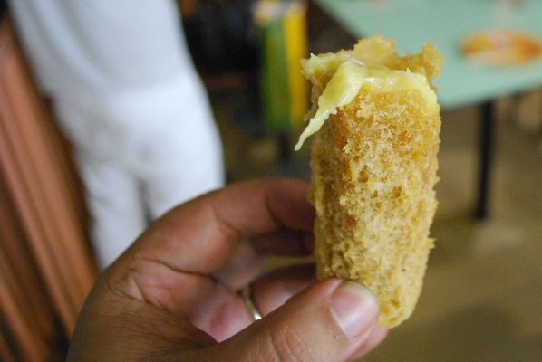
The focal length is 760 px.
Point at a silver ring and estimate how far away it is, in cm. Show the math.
Location: (250, 302)
Opposite edges: (244, 288), (257, 319)
Span in pixels = sqrt((257 - 244)^2 + (319 - 288)^2) = 34 px
Real span: about 1.2 cm
Depth = focal length * real span / span in pixels = 760 * 1.2 / 34 = 26.8 cm
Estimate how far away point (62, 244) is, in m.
0.35
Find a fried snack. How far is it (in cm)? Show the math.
Location: (374, 167)
Opposite edges: (372, 37), (380, 325)
Span in pixels = sqrt((380 - 372)^2 + (325 - 37)^2) = 288 px
Real span: about 7.3 cm
Depth = focal length * real span / span in pixels = 760 * 7.3 / 288 = 19.3 cm
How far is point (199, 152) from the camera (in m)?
0.35
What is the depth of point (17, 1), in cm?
30.2
